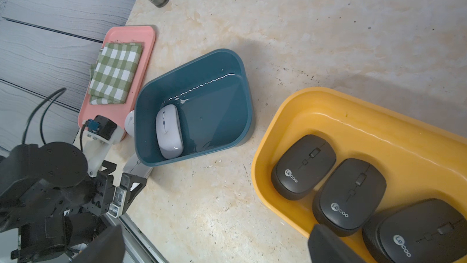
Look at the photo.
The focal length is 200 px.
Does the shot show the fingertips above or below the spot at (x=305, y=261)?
above
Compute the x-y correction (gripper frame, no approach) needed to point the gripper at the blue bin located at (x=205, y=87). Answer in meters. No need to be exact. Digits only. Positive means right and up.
-0.03, -0.05
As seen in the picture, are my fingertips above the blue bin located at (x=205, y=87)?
no
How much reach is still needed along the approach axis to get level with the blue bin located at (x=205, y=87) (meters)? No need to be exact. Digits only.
0.33
